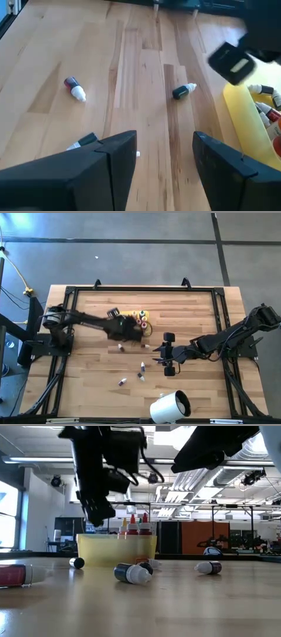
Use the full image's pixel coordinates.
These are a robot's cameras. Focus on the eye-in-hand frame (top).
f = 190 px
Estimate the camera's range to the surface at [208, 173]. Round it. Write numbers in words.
three inches
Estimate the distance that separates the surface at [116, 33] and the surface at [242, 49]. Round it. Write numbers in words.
eleven inches
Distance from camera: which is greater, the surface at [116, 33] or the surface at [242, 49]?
the surface at [116, 33]
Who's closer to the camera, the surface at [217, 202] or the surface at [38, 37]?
the surface at [217, 202]
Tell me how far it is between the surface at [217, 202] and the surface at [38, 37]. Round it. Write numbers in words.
seventeen inches
